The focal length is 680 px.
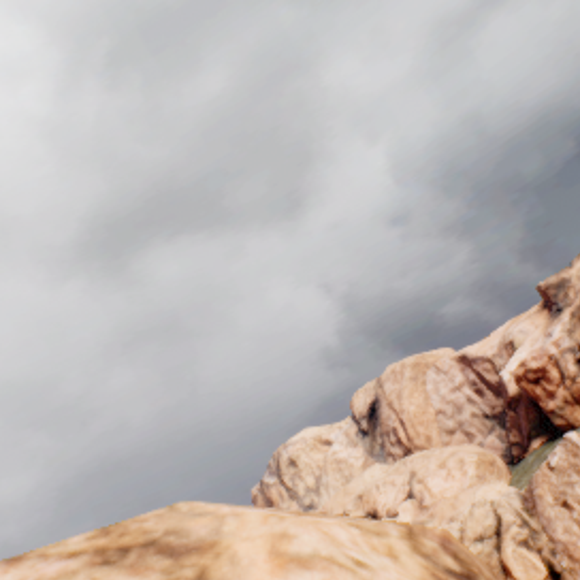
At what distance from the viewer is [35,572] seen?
11.0 feet

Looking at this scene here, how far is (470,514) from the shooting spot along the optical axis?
4166cm

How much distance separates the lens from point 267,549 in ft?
11.0

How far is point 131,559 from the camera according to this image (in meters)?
3.36

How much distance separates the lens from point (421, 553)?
3822 mm

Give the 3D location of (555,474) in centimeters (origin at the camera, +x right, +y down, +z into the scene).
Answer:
(1619, 1115, 4028)

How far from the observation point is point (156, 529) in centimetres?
364

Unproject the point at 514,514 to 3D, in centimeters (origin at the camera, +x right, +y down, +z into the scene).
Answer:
(1377, 1361, 4058)

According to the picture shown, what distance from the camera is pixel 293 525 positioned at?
3.51m

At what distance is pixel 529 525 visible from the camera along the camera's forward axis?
4034 centimetres

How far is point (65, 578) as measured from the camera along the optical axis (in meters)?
3.25
